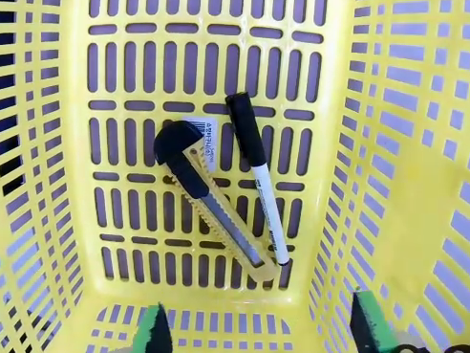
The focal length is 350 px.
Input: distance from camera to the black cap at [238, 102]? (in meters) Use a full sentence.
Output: From where the picture was taken, the black cap at [238, 102] is about 0.212 m away.
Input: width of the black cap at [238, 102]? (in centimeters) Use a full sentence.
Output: The span of the black cap at [238, 102] from edge to edge is 1.5 cm.
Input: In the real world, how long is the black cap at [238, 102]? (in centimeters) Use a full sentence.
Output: The estimate for the length of the black cap at [238, 102] is 5.0 cm.
